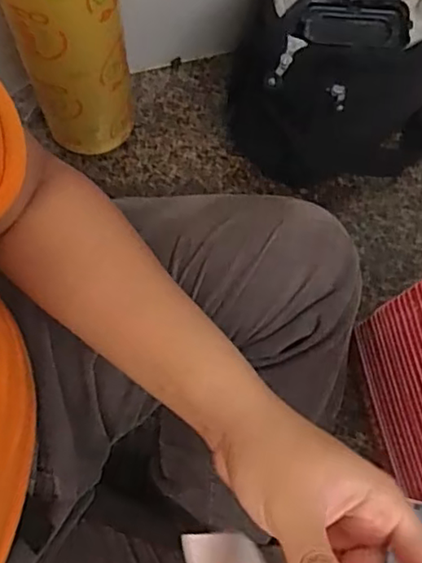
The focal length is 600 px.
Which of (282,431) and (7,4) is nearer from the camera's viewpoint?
(282,431)

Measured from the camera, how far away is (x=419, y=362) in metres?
0.502

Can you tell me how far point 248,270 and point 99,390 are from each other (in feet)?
0.535

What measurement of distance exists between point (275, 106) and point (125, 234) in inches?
11.39

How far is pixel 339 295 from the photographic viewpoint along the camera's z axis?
1.731 feet

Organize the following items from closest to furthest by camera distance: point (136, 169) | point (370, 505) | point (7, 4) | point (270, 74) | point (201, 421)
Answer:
1. point (370, 505)
2. point (201, 421)
3. point (7, 4)
4. point (270, 74)
5. point (136, 169)

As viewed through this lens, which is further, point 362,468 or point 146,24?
point 146,24

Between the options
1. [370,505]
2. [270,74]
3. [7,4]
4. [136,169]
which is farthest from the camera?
[136,169]

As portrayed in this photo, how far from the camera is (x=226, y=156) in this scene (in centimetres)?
75.5

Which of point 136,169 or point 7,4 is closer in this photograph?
point 7,4

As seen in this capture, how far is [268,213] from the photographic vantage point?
0.546 meters

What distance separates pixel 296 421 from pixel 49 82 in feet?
1.448

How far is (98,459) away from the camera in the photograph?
0.516 m

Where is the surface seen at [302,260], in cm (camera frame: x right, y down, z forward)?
(8.1, -1.9, 52.6)

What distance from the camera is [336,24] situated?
617 millimetres

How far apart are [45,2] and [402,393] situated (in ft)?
1.526

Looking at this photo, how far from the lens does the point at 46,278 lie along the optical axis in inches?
16.73

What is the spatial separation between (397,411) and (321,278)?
15.1 cm

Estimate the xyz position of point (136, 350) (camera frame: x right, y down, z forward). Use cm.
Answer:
(-4.9, 4.5, 39.7)

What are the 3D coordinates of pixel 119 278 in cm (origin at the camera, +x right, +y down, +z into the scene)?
(-6.1, -0.2, 39.9)

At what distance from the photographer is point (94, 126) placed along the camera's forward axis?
2.247 feet

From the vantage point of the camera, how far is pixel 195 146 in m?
0.759

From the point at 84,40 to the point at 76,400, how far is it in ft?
1.073
